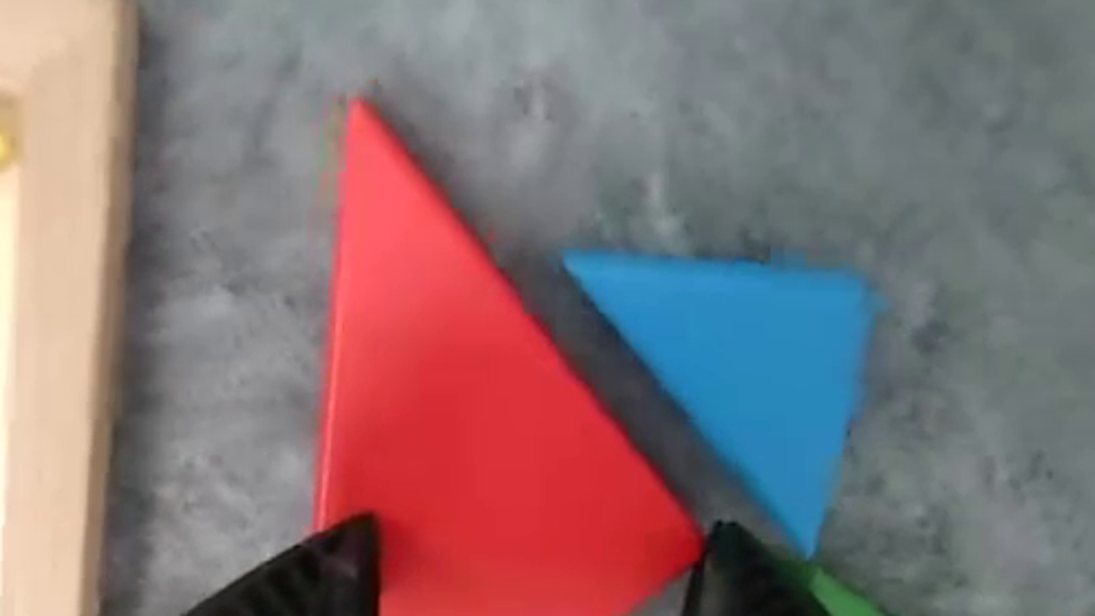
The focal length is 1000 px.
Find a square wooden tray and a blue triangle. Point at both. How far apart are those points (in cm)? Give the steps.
Square wooden tray: at (65, 296), depth ≈ 10.9 cm
Blue triangle: at (738, 363), depth ≈ 11.2 cm
Difference across the image ≈ 7.5 cm
Depth difference = 11.2 - 10.9 = 0.3 cm
Straight-line distance = sqrt(difference across the image^2 + depth difference^2) = sqrt(7.5^2 + 0.3^2) = 7.5 cm
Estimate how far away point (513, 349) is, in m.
0.113
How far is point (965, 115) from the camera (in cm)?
11.2
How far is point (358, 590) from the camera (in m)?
0.109
